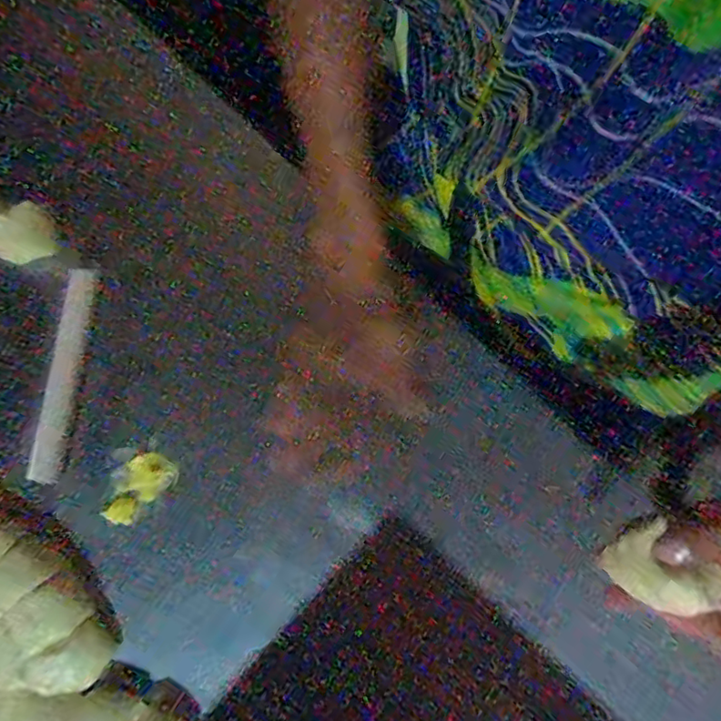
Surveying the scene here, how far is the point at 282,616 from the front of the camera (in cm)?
42.0

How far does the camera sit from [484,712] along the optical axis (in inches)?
14.73

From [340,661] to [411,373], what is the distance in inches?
8.28

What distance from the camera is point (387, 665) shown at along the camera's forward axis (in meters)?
0.396

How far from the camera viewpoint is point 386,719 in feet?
1.249

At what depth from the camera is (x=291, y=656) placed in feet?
1.334

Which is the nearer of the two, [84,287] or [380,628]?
[380,628]

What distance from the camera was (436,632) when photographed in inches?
15.78

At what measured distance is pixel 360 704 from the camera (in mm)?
388

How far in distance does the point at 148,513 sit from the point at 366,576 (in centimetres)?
16.8

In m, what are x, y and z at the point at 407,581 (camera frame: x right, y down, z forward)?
(0.033, 0.157, 0.417)

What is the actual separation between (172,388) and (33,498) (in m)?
0.126

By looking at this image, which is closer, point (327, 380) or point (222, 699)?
point (222, 699)

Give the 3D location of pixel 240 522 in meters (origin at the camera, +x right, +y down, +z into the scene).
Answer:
(-0.091, 0.123, 0.445)

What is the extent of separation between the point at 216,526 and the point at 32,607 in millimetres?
131

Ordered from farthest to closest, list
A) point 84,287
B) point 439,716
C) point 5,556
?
point 84,287
point 5,556
point 439,716

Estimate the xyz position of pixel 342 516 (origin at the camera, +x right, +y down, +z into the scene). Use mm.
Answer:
(-13, 118, 443)

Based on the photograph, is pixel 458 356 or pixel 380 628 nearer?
pixel 380 628

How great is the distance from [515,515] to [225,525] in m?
0.214

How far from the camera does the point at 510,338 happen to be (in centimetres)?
43.6

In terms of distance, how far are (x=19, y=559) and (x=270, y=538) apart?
17.5 cm

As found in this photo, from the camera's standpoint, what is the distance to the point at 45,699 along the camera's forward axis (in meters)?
0.387

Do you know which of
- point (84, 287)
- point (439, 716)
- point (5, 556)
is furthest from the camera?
point (84, 287)
